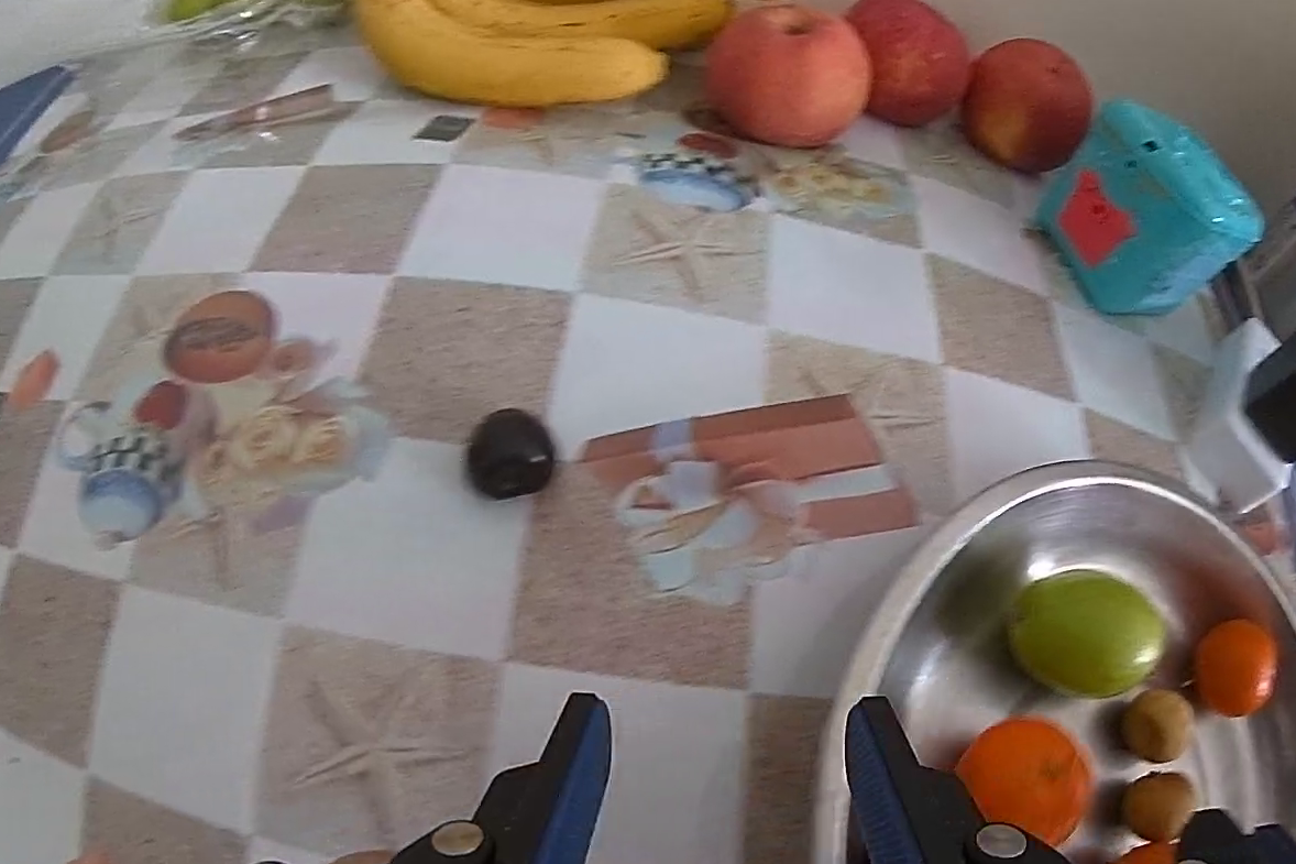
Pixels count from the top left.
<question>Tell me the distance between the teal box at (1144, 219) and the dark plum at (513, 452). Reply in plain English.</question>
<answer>About 270 mm.</answer>
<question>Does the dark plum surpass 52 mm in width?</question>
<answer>No</answer>
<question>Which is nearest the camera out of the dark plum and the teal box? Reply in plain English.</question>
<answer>The dark plum sits closer.</answer>
